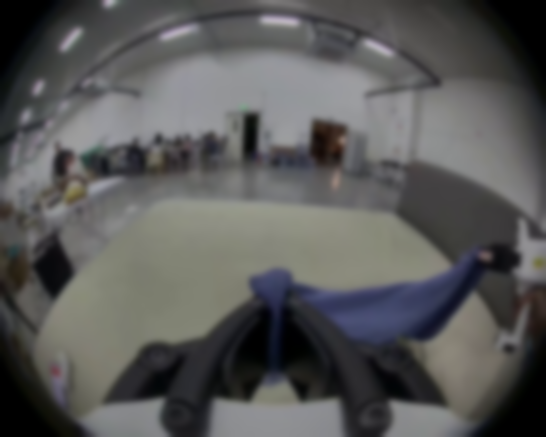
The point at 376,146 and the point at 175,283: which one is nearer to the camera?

The point at 175,283

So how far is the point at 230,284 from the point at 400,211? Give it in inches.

54.4 in

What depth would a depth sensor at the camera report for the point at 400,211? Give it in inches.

43.2 in

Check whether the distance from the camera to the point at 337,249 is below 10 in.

No

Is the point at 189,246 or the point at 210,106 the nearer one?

The point at 189,246

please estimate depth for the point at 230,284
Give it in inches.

19.3 in

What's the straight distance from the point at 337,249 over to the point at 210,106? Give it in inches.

280.5 in

